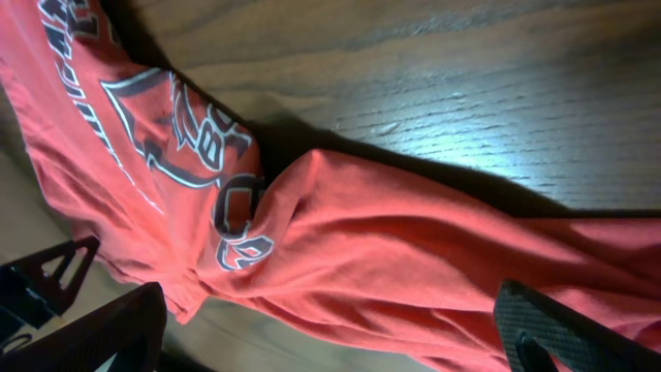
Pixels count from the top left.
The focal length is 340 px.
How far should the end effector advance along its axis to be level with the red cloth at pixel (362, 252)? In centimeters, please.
The red cloth at pixel (362, 252): 8 cm.
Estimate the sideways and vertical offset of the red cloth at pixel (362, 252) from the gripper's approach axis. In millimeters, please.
It's 18 mm to the right and 39 mm down in the gripper's frame.
